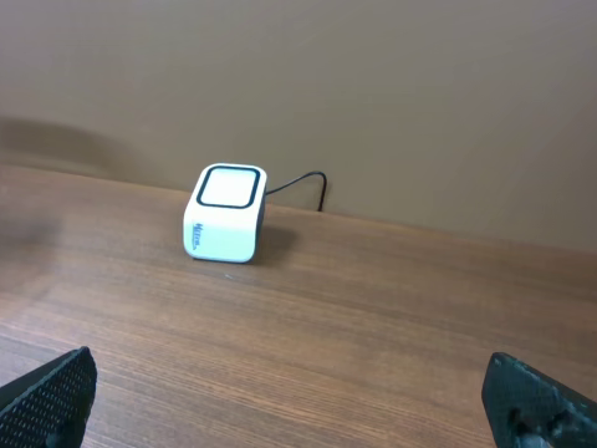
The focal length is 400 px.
Tell me the distance between the point at (453,136) and the point at (427,79). Use centimeters.
Answer: Roughly 8.5 centimetres
Tell me the distance between the point at (40,191) and the point at (248,321). Use centimeters.
Answer: Roughly 49.2 centimetres
Tell me the distance between the point at (110,79) and the point at (595,387). Use centimeters.
Answer: Roughly 73.7 centimetres
Pick the farther one: the point at (40,191) or the point at (122,381).
Answer: The point at (40,191)
How far into the scene is the point at (248,321), counting from the camera? Use centimeters.
Answer: Roughly 39.8 centimetres
delta depth the point at (110,79) vs the point at (595,387)? Use centimeters.
Answer: Roughly 29.9 centimetres
If I'm looking through this camera, how far away is the point at (453,136)? Use centimeters.
Answer: Roughly 55.6 centimetres
Camera distance of the point at (427,79)? Use centimeters.
Answer: Roughly 53.6 centimetres
